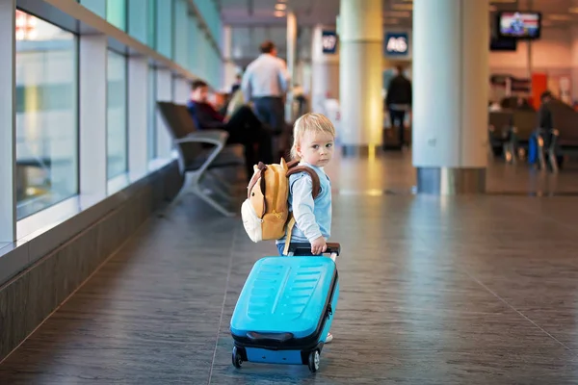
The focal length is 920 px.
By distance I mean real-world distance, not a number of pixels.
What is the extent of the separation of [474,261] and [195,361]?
9.61 feet

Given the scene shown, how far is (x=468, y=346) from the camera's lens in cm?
369

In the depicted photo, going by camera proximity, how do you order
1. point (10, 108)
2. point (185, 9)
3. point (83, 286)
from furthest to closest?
point (185, 9) > point (83, 286) > point (10, 108)

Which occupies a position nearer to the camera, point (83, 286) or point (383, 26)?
point (83, 286)

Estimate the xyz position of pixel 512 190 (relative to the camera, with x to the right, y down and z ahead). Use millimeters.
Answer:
(2783, -30, 11406)

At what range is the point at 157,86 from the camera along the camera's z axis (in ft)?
40.0

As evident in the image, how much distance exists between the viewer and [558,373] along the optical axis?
3.27 meters

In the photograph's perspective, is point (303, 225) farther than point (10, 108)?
No

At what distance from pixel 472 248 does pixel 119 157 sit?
13.6ft

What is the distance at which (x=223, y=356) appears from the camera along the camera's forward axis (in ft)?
11.6

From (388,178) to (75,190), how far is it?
24.6ft

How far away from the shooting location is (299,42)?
4819 centimetres

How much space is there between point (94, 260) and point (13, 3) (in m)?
1.98

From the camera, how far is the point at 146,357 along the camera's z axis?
11.6 ft

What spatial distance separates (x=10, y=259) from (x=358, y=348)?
1.46m

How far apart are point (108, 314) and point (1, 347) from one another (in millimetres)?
885

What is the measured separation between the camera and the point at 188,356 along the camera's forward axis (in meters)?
3.54

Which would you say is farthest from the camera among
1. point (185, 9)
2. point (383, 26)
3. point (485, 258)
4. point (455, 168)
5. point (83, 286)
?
point (383, 26)

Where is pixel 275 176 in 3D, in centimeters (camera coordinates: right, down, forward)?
(-5, -6, 349)

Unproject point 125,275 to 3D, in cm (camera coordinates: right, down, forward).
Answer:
(-96, 49, 541)

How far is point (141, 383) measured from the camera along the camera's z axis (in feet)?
10.4

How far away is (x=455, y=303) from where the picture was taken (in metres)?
4.58

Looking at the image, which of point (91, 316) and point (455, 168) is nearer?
point (91, 316)
